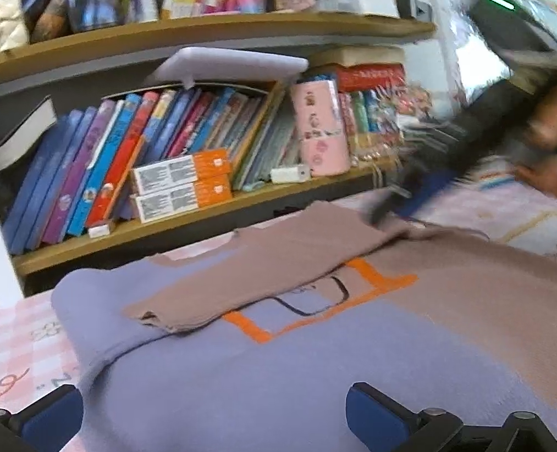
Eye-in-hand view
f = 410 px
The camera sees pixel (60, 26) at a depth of 49.9 cm.
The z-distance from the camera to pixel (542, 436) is 7.2 cm.
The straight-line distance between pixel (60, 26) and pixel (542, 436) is 66.9 cm.
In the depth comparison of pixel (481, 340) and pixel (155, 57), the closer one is pixel (481, 340).
